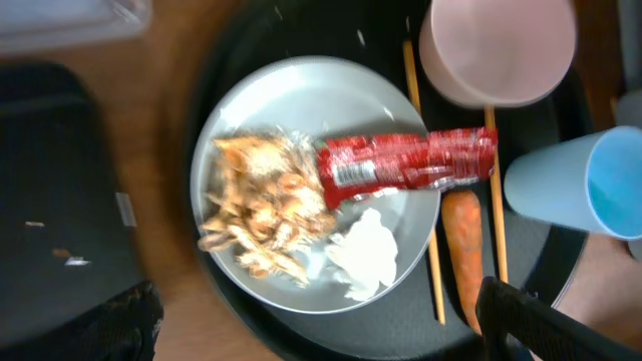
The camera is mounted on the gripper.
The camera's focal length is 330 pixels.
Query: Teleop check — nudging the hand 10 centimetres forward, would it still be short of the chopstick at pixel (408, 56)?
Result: yes
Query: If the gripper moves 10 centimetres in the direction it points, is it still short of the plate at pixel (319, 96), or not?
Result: yes
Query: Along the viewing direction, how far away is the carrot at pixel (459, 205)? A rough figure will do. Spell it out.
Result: twenty-six centimetres
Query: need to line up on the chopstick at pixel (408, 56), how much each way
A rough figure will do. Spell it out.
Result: seven centimetres right, five centimetres up
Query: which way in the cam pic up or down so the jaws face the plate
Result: up
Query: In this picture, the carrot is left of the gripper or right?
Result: right
